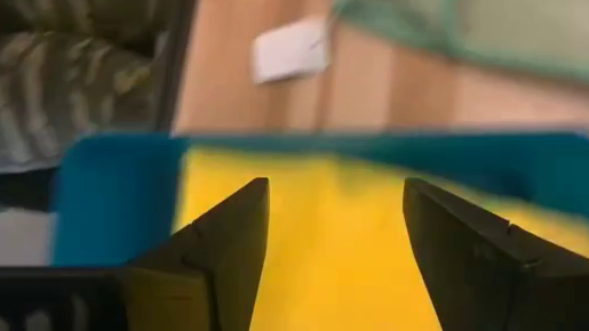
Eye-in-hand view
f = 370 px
Query: Could you estimate how far the yellow towel @ column 341, row 277 is from the fingertips of the gripper?
Result: Around 10.5 centimeters
